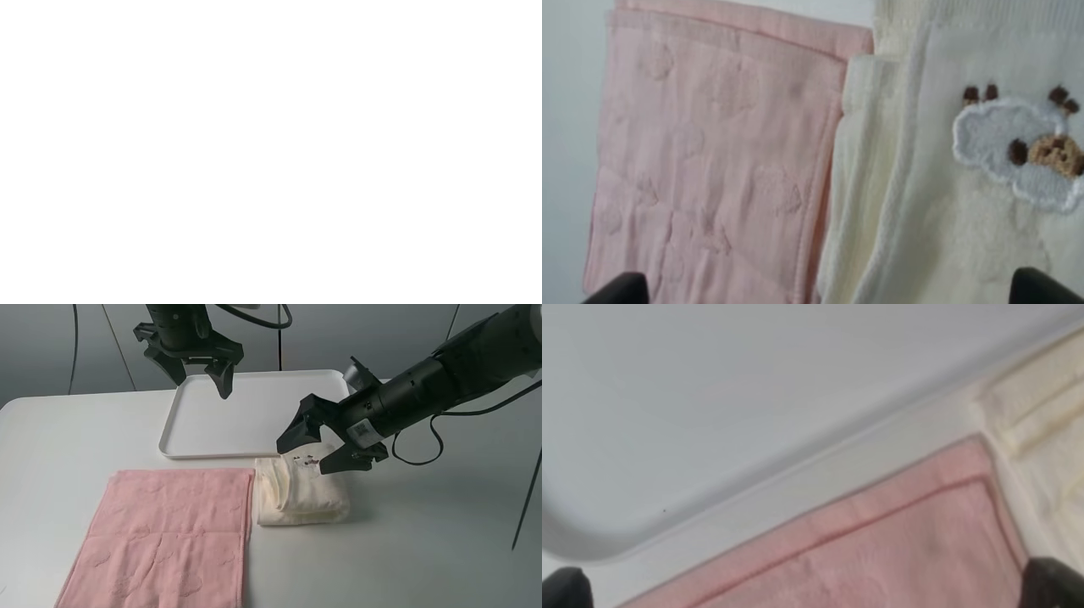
Prompt: What's the distance between the gripper's fingertips and the tray near (x=752, y=330)?
Response: 132 millimeters.

